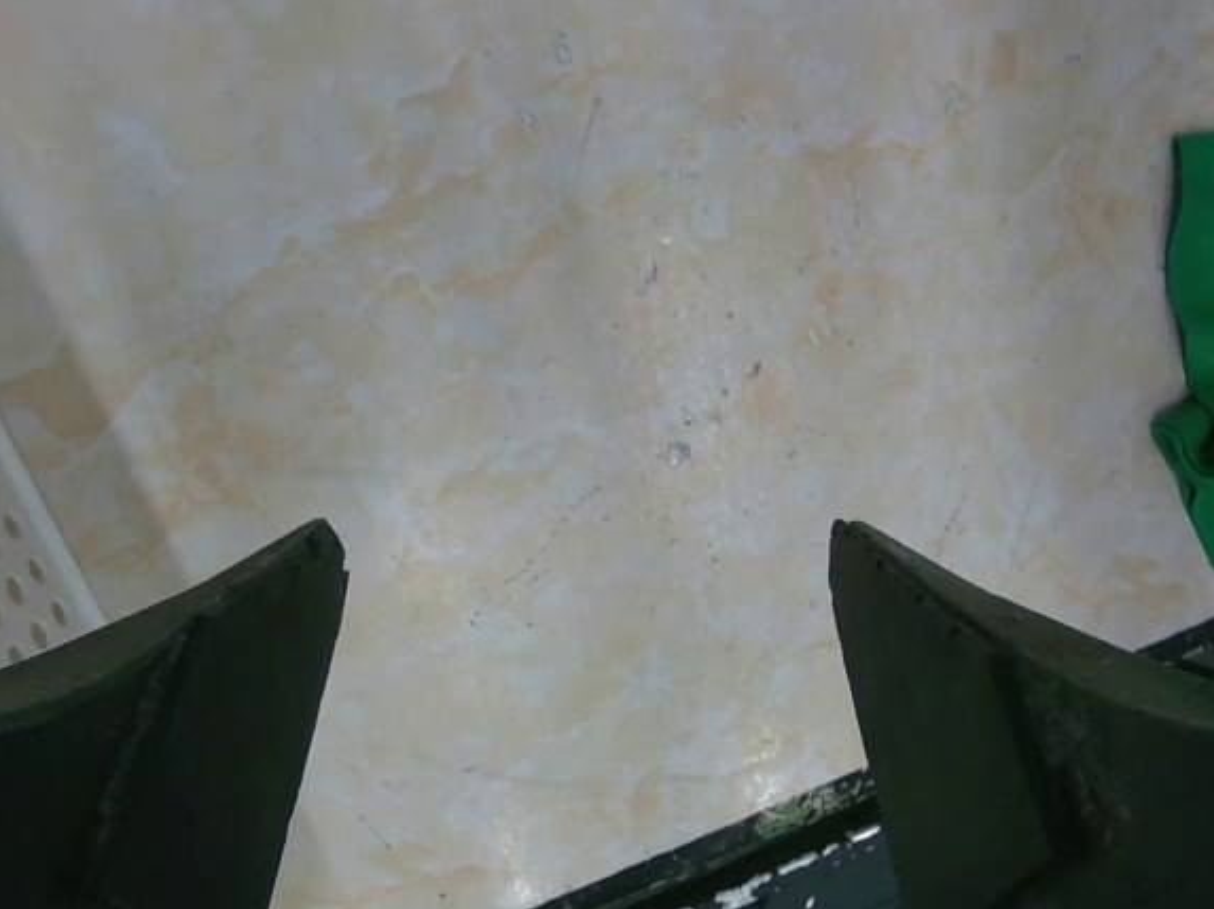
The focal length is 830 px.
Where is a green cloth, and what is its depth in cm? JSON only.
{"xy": [1200, 435], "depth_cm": 35.8}
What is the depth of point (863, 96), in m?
0.30
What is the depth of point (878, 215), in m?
0.31
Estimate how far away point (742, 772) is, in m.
0.34
